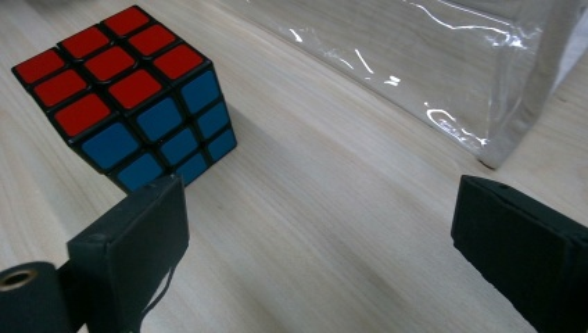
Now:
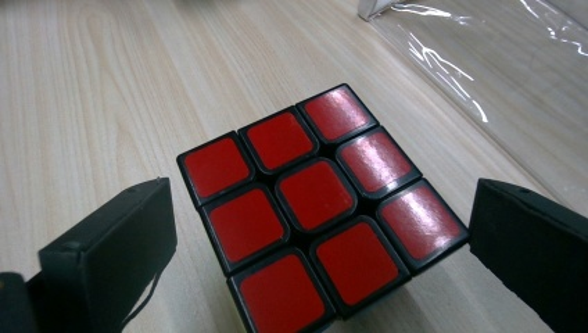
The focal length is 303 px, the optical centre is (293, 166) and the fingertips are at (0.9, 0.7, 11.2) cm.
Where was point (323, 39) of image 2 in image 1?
[170, 12]
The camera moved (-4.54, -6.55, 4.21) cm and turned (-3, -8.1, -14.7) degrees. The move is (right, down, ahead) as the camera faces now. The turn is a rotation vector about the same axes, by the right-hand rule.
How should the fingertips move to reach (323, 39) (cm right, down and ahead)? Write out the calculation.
In image 1: (170, 12)
Lens distortion: small
Without the rotation = (170, 12) rotated by (3, 8.1, 14.7) degrees = (258, -23)
Disparity in x = 258 - 323 = -65 px
Pixels from centre = 258 - 293 = -35 px
Depth = (focal length * move right - pixels from centre * move ahead) / disparity = (303 * (-4.54) - (-35) * 4.21) / (-65) = (-1375.62 - (-147.35)) / (-65) = -1228.27 / (-65) = 18.9 cm
Right of the camera = (x - centre x) * depth / focal length = (323 - 293) * 18.9 / 303 = 1.9 cm
Down from the camera = (y - centre y) * depth / focal length = (39 - 166) * 18.9 / 303 = -7.9 cm
Offset = (right, down, depth) - fingertips = (1.9, -7.9, 18.9) - (0.9, 0.7, 11.2) = (1.0, -8.6, 7.7) cm
Between the fingers? no
